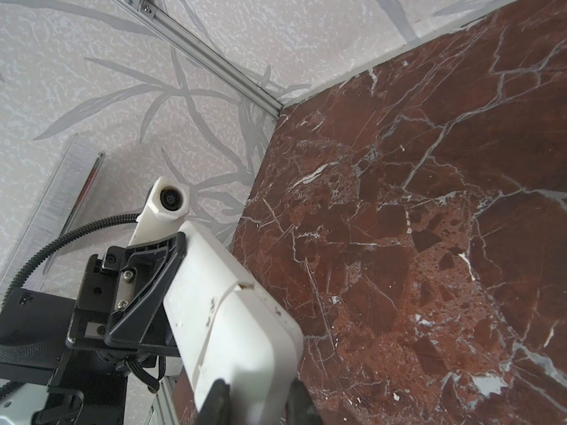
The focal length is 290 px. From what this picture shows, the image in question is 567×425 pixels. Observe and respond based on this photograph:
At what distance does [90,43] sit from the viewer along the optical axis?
1.912 ft

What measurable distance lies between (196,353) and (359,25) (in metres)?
0.540

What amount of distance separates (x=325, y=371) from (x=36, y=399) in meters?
0.298

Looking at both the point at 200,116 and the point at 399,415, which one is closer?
the point at 399,415

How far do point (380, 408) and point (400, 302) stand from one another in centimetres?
9.8

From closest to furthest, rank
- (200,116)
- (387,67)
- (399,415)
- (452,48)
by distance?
(399,415) → (452,48) → (387,67) → (200,116)

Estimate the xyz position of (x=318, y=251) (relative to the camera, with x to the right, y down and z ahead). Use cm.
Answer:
(5.0, 5.6, 44.3)

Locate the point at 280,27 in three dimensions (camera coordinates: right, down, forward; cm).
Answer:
(-1.0, -32.6, 56.7)

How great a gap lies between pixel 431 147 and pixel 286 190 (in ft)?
0.904

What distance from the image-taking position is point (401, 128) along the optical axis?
1.354 ft

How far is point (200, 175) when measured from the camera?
0.721m

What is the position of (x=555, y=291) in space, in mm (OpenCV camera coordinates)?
(196, 55, 231)

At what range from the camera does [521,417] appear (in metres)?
0.215

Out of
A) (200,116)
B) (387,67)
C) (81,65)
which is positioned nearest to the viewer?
(387,67)

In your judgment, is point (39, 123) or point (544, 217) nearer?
point (544, 217)

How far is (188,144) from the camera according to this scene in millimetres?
701

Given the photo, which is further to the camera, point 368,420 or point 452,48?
point 452,48

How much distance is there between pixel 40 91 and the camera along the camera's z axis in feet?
1.768

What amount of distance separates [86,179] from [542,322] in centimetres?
64.0

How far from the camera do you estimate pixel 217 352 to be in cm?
10.8

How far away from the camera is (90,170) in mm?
523

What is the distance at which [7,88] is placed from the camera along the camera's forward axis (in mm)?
511

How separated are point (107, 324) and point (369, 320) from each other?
26.4 cm
